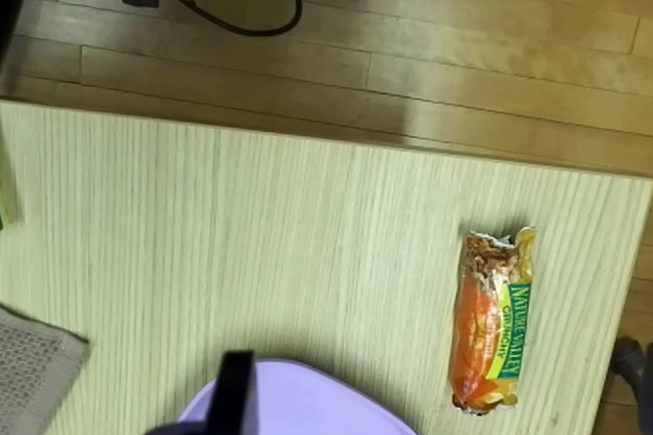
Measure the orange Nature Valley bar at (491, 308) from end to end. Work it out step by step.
Real span ≈ 12.2 cm
Edges: (480, 414), (500, 235)
Span in pixels = √((500 − 480)² + (414 − 235)²) = 180 px
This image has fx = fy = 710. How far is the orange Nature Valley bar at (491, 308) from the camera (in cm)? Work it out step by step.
Distance = focal length × real span ÷ span in pixels = 710 × 12.2 ÷ 180 = 48.1 cm
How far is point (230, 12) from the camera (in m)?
1.094
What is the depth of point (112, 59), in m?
1.116
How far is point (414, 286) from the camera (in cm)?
47.7
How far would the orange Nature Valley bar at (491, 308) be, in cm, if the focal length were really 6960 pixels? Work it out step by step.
Distance = focal length × real span ÷ span in pixels = 6960 × 12.2 ÷ 180 = 471.7 cm
